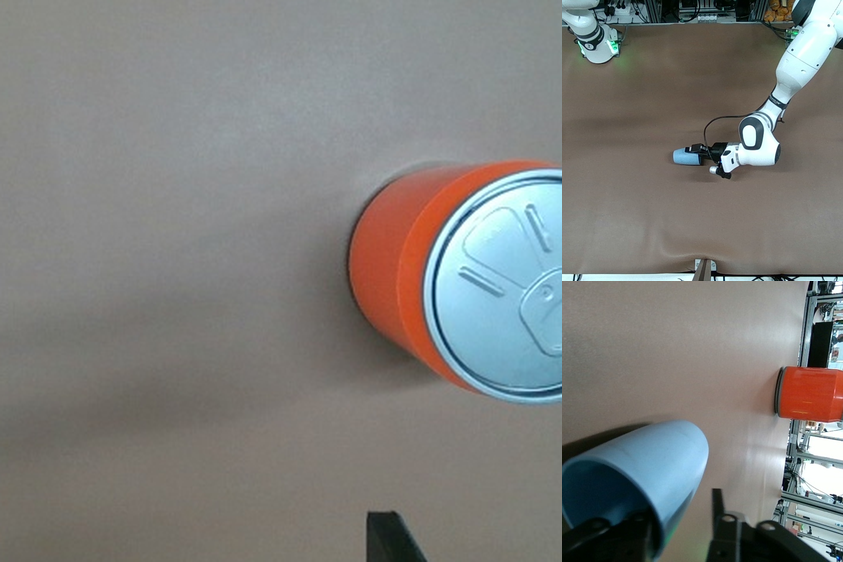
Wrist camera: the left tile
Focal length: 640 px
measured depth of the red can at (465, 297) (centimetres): 43.5
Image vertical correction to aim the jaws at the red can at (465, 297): up
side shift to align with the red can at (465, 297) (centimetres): right by 18.0
